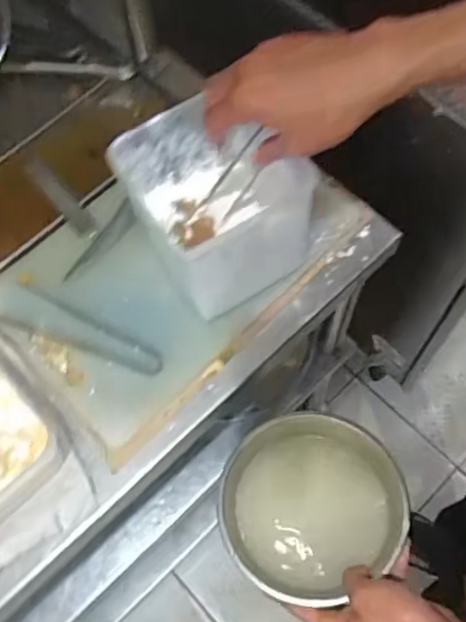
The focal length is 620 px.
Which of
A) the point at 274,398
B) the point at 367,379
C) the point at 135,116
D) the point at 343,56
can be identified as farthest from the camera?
the point at 367,379

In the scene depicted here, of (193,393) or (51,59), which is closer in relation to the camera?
(193,393)

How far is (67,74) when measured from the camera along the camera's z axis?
0.743 meters

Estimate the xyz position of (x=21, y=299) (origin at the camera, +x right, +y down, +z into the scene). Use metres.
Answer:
(-0.216, -0.011, 0.627)

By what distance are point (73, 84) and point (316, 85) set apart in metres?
0.434

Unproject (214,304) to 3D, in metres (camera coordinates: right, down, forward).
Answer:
(-0.018, -0.005, 0.619)

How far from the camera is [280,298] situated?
0.630 m

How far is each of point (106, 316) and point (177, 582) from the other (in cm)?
84.9

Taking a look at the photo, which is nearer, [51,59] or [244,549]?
[244,549]

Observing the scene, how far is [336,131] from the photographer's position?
16.77 inches

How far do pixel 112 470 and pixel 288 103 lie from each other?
36.1 centimetres

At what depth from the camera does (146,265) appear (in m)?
0.636

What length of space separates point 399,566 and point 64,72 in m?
0.648

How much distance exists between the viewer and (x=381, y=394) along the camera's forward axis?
1434mm

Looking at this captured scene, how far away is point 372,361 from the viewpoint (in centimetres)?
131.0

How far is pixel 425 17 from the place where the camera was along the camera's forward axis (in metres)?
0.402

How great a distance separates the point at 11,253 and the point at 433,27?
463 mm

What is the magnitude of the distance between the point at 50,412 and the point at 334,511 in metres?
0.284

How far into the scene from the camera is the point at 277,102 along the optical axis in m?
0.424

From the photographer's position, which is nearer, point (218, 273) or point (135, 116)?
point (218, 273)

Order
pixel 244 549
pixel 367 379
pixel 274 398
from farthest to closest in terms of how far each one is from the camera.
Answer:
1. pixel 367 379
2. pixel 274 398
3. pixel 244 549

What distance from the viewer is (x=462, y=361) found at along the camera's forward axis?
1.425 metres

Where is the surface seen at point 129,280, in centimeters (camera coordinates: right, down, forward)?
(-10.7, -3.0, 63.5)
